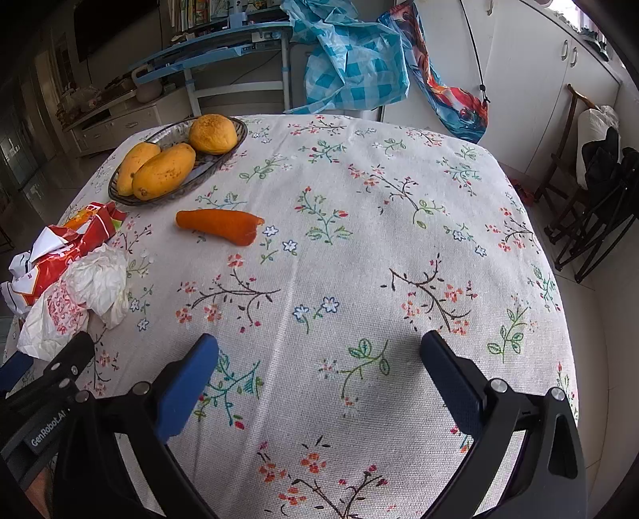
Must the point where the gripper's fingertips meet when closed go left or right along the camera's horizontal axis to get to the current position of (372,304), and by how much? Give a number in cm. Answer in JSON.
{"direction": "right", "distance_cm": 2.5}

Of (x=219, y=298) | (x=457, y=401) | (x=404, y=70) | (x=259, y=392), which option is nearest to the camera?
(x=457, y=401)

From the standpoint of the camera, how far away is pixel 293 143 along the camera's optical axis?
8.14 inches

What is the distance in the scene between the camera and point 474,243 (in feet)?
0.46

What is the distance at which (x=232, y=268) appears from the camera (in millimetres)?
133

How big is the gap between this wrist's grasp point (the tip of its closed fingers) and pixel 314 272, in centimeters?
3.5

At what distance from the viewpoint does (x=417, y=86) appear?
2.336ft

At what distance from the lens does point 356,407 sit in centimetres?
9.2

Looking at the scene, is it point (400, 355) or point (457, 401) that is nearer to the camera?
point (457, 401)

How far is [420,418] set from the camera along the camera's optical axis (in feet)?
0.28

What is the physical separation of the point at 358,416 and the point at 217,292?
0.304 feet

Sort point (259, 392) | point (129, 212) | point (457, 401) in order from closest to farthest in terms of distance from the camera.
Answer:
point (457, 401) → point (259, 392) → point (129, 212)

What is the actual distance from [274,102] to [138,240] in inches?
48.48

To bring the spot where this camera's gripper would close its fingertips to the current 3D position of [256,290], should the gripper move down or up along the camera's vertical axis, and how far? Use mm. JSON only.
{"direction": "up", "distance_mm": 25}

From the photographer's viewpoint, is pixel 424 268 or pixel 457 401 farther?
pixel 424 268

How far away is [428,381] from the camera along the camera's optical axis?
96mm

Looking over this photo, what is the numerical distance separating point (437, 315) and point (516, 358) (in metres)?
0.06

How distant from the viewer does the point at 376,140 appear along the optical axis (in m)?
0.21

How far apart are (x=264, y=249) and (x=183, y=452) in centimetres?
11.9

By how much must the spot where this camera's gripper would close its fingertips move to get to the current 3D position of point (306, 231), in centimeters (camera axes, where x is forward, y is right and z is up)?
(1.7, -0.9, 5.9)

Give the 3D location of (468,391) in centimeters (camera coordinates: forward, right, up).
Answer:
(6.3, 4.9, -4.1)

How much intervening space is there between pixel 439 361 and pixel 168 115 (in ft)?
4.98

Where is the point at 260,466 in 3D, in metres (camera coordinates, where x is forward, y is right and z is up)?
(0.076, -0.025, -0.083)

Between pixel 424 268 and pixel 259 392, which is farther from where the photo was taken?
pixel 424 268

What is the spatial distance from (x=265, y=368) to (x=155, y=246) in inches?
4.56

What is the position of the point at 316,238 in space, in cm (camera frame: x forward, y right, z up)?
(14.3, -0.2, 1.8)

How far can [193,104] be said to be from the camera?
1.01 metres
